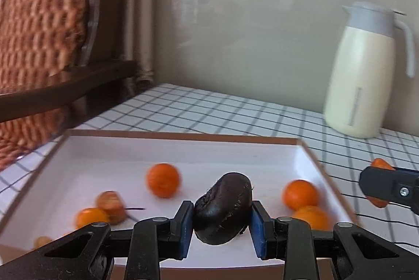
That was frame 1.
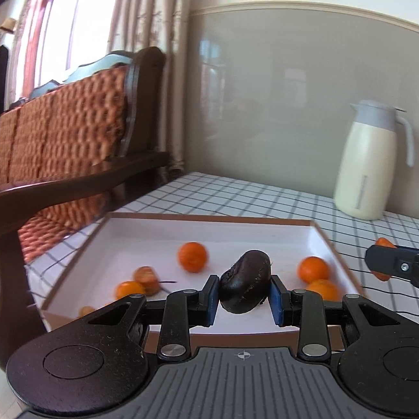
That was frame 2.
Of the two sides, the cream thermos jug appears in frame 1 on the right.
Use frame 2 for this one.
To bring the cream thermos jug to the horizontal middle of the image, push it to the left.
